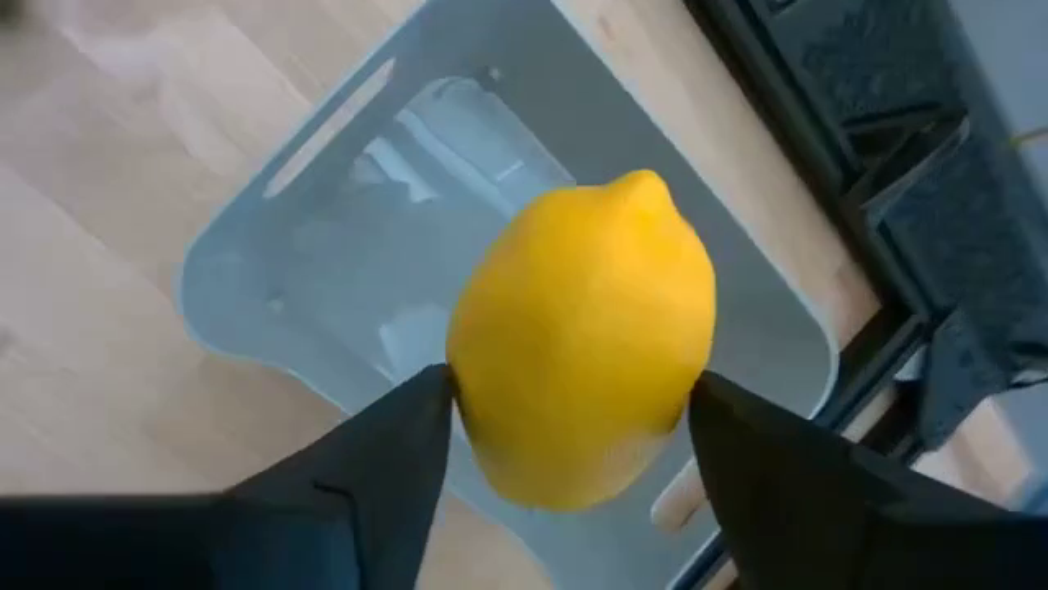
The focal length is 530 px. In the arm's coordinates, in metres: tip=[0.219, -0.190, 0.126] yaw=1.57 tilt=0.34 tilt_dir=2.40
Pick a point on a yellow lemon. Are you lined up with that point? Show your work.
Yellow lemon: at (583, 335)
Spot straight below the gripper: (578, 387)
Offset right in the image ≈ -0.005 m
Offset up in the image ≈ 0.014 m
Image right, in the arm's axes = (cos(yaw), sin(yaw)) = (cos(1.57), sin(1.57)) = (0.001, 1.000)
Image up, in the arm's axes = (-sin(yaw), cos(yaw)) = (-1.000, 0.001)
Move = offset right × image right + offset up × image up = -0.005 × (0.001, 1.000) + 0.014 × (-1.000, 0.001) = (-0.014, -0.005) m
Target = tip + move = (0.219, -0.190) + (-0.014, -0.005) = (0.205, -0.195) m
Distance to move = √((-0.014)² + (-0.005)²) = 0.015 m
Lined up (within 0.02 m)? 0.015 < 0.02, so yes
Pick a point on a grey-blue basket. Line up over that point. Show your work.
Grey-blue basket: at (377, 246)
Spot straight below the gripper: (578, 387)
Offset right in the image ≈ -0.044 m
Offset up in the image ≈ 0.027 m
Image right, in the arm's axes = (cos(yaw), sin(yaw)) = (cos(1.57), sin(1.57)) = (0.001, 1.000)
Image up, in the arm's axes = (-sin(yaw), cos(yaw)) = (-1.000, 0.001)
Move = offset right × image right + offset up × image up = -0.044 × (0.001, 1.000) + 0.027 × (-1.000, 0.001) = (-0.027, -0.044) m
Target = tip + move = (0.219, -0.190) + (-0.027, -0.044) = (0.192, -0.234) m
Distance to move = √((-0.027)² + (-0.044)²) = 0.052 m
Lined up already (within 0.02 m)? 0.052 ≥ 0.02, so no
